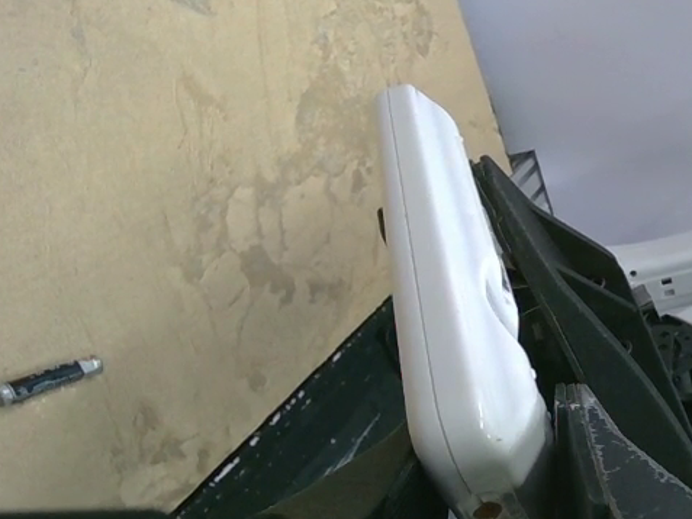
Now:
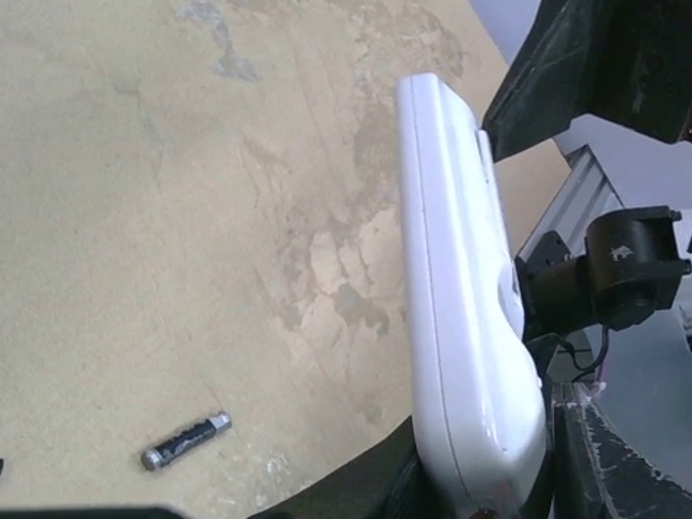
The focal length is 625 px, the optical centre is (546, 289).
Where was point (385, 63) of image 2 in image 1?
[351, 25]
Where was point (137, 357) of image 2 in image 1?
[10, 282]
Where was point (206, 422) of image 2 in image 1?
[74, 364]
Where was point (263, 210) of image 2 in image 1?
[186, 153]
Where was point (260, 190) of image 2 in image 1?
[188, 131]
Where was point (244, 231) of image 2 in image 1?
[161, 170]
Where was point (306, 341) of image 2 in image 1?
[203, 296]
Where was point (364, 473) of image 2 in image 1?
on the gripper
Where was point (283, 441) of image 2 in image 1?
[155, 395]
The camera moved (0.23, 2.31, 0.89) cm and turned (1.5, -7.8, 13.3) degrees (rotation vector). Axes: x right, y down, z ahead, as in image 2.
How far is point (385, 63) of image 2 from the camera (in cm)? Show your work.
Match in image 1: (351, 25)
Lens distortion: small
With the camera's turn undone = (351, 25) rotated by (-1.5, 7.8, -13.3) degrees = (391, 93)
Disparity in y = 93 - 63 = 30 px
Pixels from centre = 93 - 289 = -196 px
Depth = (focal length * move down - pixels from centre * move ahead) / disparity = (625 * 2.31 - (-196) * 0.89) / 30 = (1443.75 - (-174.44)) / 30 = 1618.19 / 30 = 53.9 cm
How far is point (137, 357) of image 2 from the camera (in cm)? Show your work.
Match in image 1: (10, 282)
Lens distortion: too large to triangulate
Depth ≈ 29.9 cm
